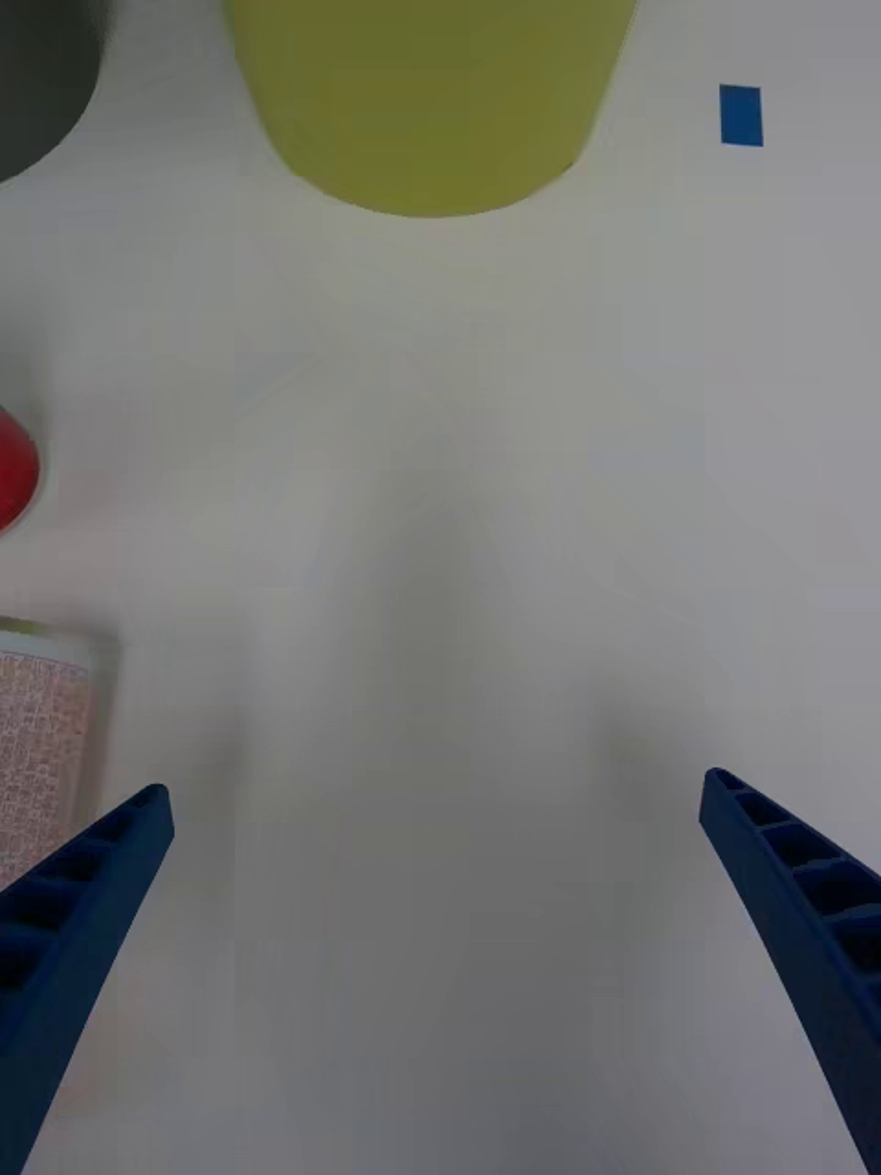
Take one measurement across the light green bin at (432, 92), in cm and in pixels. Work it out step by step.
Physical size ≈ 14.2 cm
Opposite edges: (256, 108), (599, 108)
Size in the image = 599 - 256 = 343 px
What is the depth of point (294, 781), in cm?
22.6
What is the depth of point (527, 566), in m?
0.252
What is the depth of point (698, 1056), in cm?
20.5
